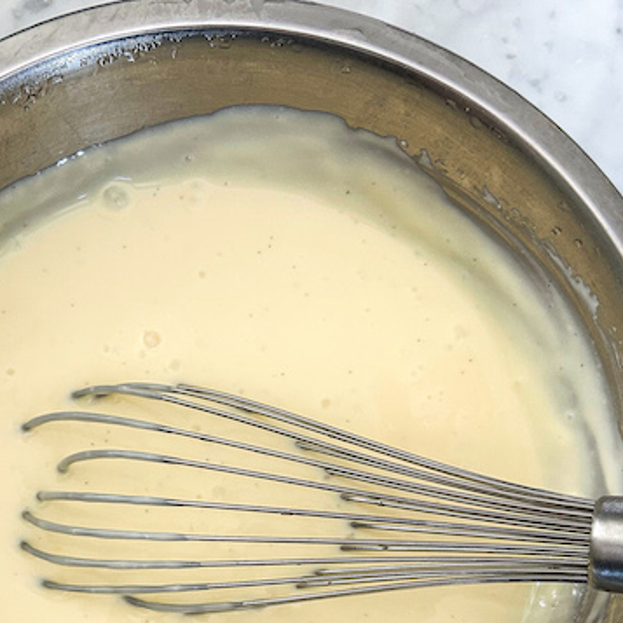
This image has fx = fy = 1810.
> Next: overall length of the whisk loop. Give it in metres. Tell me briefly.
Around 0.143 m long.
